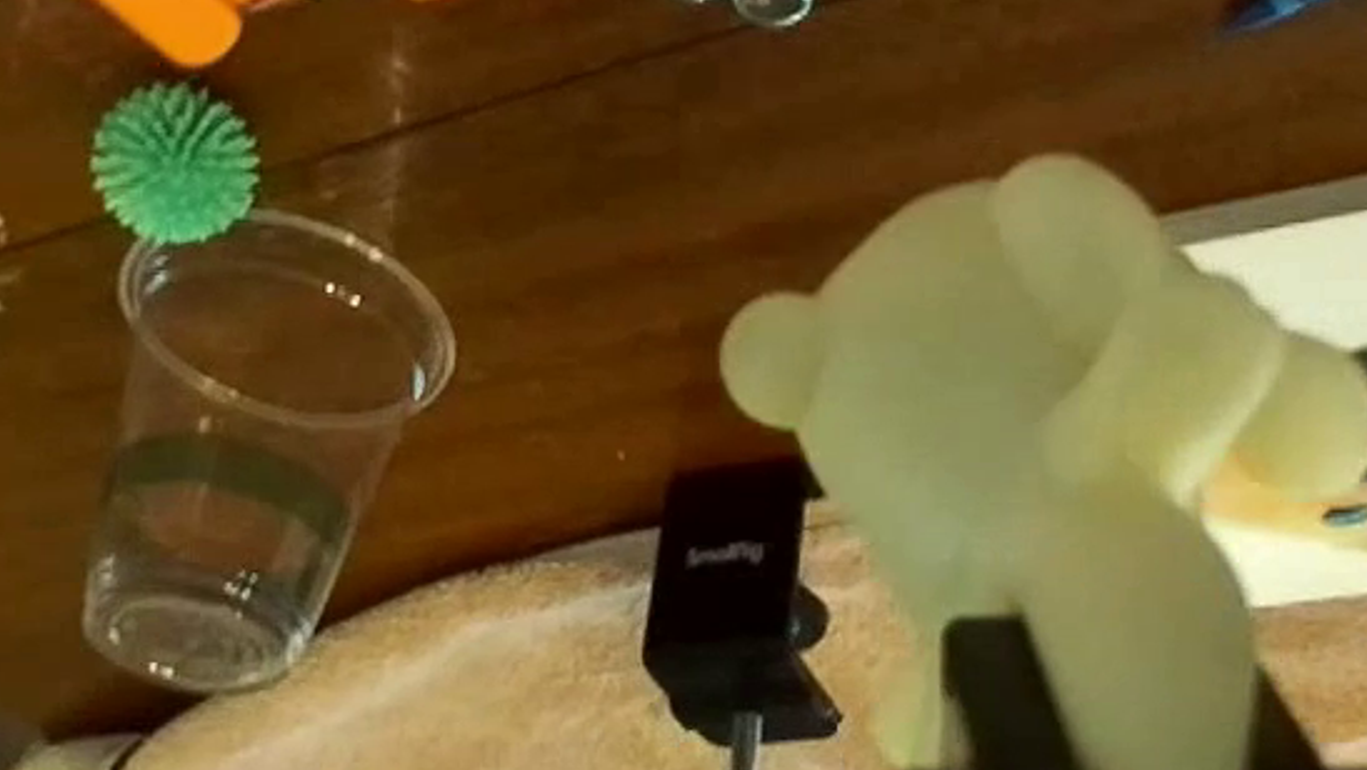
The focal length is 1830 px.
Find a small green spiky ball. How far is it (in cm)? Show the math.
Position in the image: (173, 161)
Edges: (137, 89), (211, 236)
Apparent size = √((211 − 137)² + (236 − 89)²) = 165 px
True size ≈ 3.8 cm
Depth = focal length × true size / apparent size = 1830 × 3.8 / 165 = 42.1 cm
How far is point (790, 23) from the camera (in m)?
0.412
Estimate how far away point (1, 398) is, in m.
0.581
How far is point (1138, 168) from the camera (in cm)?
43.8
